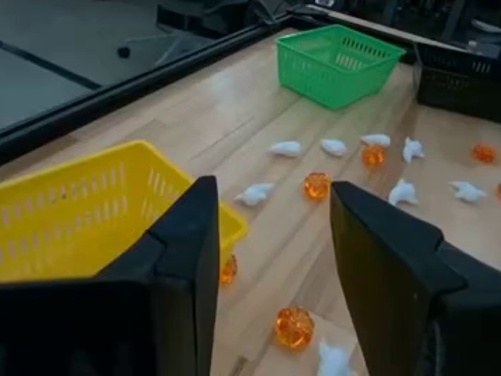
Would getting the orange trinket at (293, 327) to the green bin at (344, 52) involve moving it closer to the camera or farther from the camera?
Farther

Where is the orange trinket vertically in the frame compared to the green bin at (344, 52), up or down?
Down

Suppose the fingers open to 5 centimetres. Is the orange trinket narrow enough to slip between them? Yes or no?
Yes

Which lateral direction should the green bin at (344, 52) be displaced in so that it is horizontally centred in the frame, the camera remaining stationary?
Left

